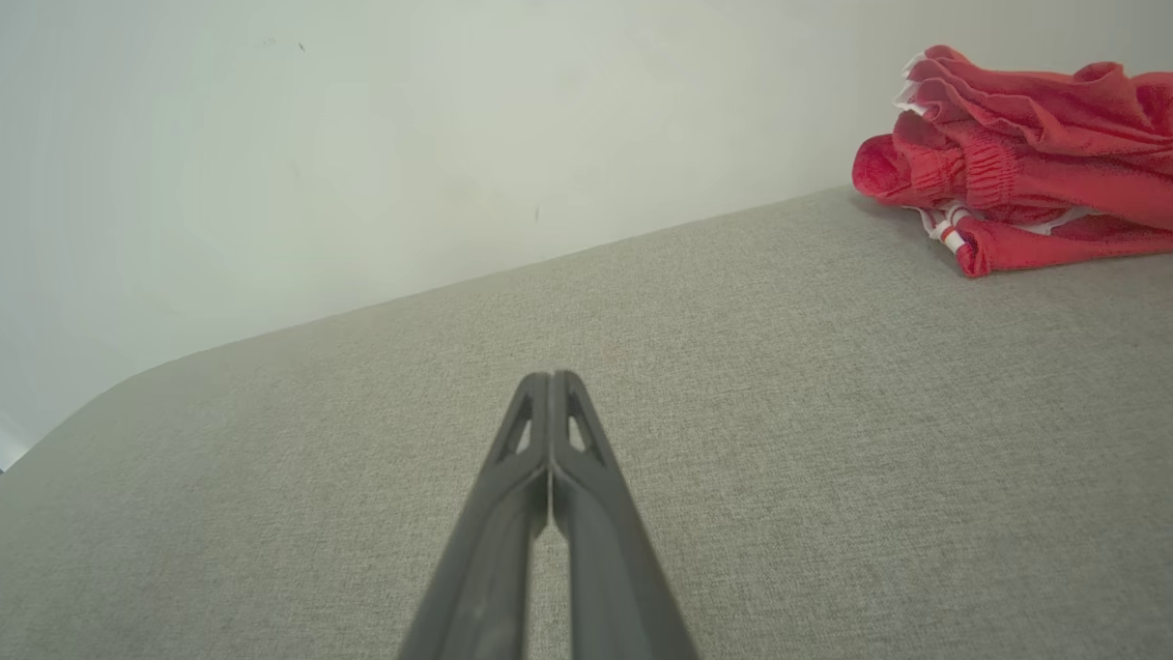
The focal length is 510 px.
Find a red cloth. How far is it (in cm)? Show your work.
Location: (1026, 146)
Endpoints: (1035, 266), (1055, 74)
Size in the image = √((1055 − 1035)² + (266 − 74)²) = 193 px
Physical size ≈ 9.2 cm
Distance from the camera = focal length × physical size / size in the image = 510 × 9.2 / 193 = 24.3 cm
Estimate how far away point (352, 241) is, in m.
0.66
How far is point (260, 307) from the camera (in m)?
0.73
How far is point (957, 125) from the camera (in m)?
0.28
